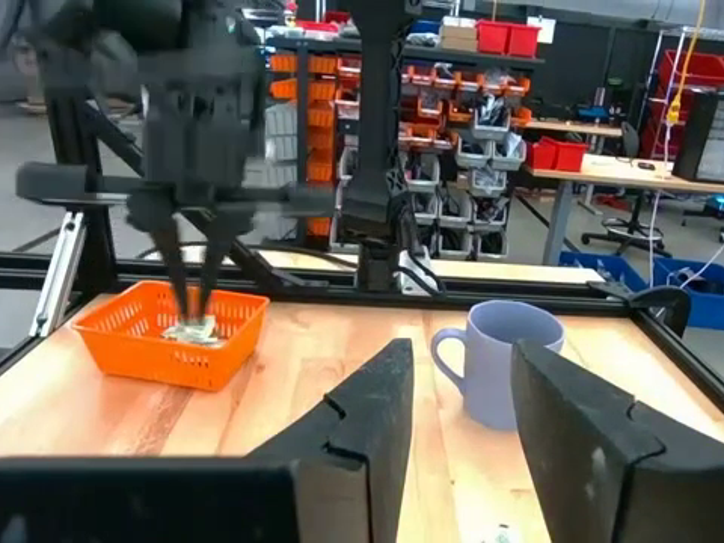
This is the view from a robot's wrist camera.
Tell me how far into the scene the blue cup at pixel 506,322 sits, measured from the camera. In inches, please.
18.6 in
What distance is the basket at pixel 116,344 from the camera at? In inches, please.
17.6 in
how much to nudge the hand left or right for the basket at pixel 116,344
In inches, please.
11.2 in to the left
What is the lateral distance, with direction, from the gripper tips to the blue cup? In inches, please.
3.1 in to the right
